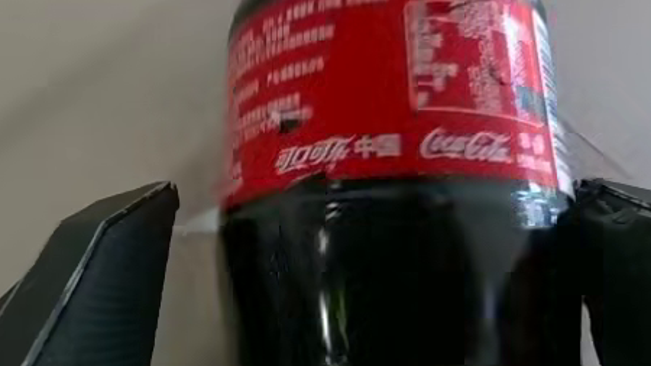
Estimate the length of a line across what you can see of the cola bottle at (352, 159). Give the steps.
Physical size ≈ 5.3 cm
Edges: (226, 165), (564, 151)
Size in the image = √((564 - 226)² + (165 - 151)²) = 338 px
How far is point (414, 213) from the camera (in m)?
0.074
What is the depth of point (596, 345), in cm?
8.7
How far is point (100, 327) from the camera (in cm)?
6.9
